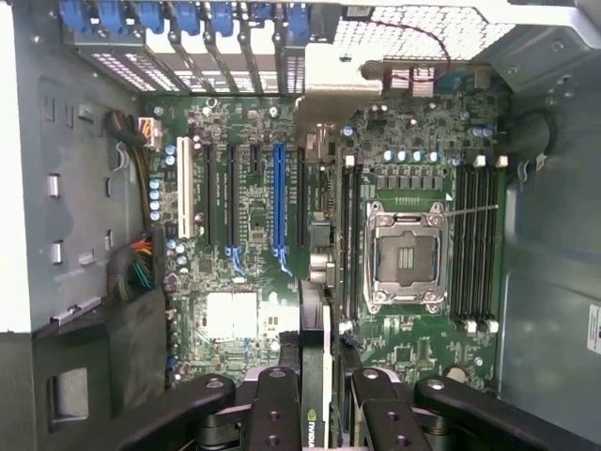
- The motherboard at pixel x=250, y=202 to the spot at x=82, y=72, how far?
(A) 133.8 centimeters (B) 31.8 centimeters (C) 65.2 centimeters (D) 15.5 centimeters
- D
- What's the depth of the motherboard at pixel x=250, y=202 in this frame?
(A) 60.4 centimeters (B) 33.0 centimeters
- B
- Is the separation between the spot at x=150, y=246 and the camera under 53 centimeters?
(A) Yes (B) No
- A
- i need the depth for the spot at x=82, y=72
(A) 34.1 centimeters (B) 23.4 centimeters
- B
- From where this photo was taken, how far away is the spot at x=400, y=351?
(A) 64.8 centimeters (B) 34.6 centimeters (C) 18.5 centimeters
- B
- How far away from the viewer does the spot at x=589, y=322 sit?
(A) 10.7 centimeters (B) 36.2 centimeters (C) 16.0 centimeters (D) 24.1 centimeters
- D
